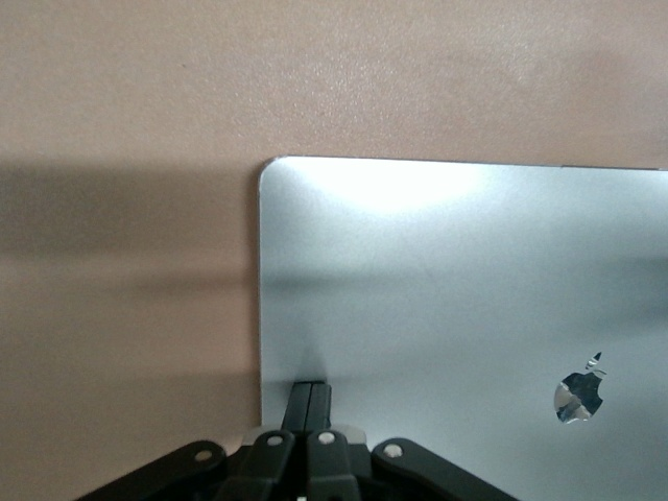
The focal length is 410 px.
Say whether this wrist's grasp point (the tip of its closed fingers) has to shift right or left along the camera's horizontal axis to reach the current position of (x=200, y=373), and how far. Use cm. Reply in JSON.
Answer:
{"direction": "left", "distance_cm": 4.3}

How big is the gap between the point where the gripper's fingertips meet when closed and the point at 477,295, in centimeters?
8.4

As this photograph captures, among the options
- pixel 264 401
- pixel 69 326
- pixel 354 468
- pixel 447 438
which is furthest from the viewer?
pixel 447 438

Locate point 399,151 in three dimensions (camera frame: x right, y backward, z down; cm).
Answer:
(2.4, -15.4, -3.9)

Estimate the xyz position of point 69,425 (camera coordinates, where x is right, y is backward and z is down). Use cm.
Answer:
(-9.9, -14.9, 6.3)

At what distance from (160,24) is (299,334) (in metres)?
0.114

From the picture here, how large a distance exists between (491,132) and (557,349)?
4.27 inches

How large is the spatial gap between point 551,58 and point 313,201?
112mm

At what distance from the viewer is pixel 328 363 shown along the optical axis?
0.163m

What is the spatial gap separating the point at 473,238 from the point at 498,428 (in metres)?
0.099

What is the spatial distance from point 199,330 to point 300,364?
4.1 centimetres

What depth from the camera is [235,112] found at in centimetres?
13.6

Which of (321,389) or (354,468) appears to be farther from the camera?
(321,389)

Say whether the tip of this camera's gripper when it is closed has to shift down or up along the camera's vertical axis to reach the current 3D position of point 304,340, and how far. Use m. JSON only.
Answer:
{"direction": "up", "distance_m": 0.029}

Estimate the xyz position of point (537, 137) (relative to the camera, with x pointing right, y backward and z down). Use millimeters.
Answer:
(83, -167, -49)

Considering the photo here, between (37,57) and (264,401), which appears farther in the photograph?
(264,401)

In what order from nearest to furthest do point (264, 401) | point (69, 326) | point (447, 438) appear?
1. point (69, 326)
2. point (264, 401)
3. point (447, 438)

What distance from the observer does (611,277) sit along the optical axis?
189mm

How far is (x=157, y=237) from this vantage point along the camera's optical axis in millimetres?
140

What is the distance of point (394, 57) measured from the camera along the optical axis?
0.473ft

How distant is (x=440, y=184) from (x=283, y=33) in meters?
0.077

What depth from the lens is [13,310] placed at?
134mm

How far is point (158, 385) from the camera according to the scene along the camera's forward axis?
15.3 centimetres

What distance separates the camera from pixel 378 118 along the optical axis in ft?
0.486

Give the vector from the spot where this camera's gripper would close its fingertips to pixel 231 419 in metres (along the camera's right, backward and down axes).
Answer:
(-0.033, 0.000, 0.005)

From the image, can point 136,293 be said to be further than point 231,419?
No

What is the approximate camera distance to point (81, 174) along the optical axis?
0.423ft
